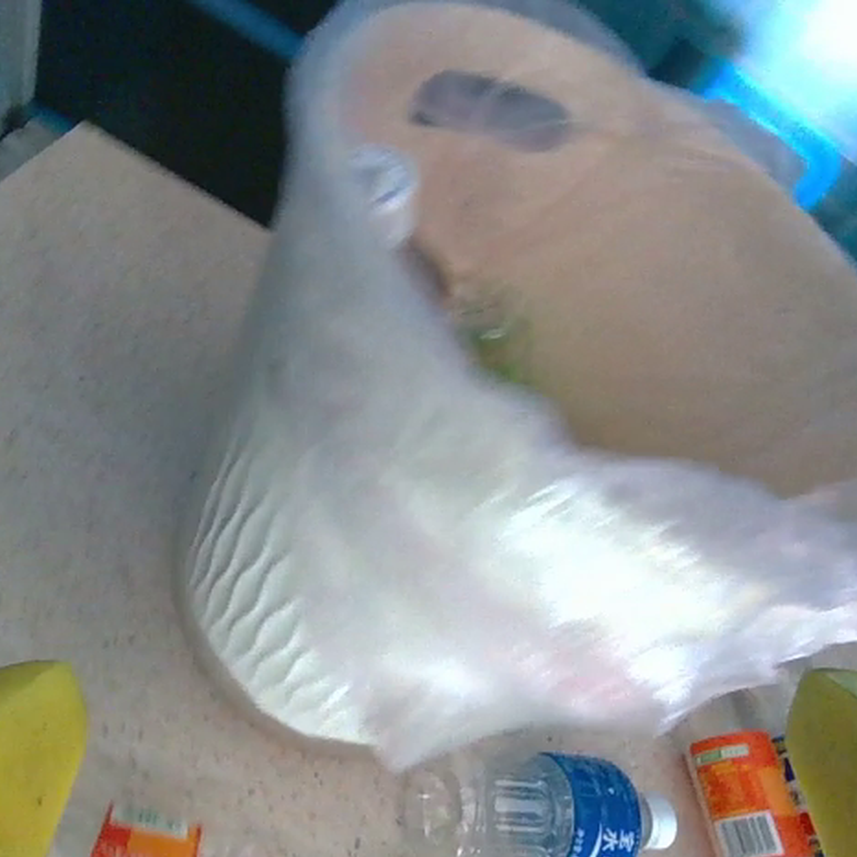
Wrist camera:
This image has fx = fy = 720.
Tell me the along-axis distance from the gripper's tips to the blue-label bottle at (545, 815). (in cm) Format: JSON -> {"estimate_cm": 17.6}
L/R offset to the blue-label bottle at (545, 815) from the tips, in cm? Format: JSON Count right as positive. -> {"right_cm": 5.9}
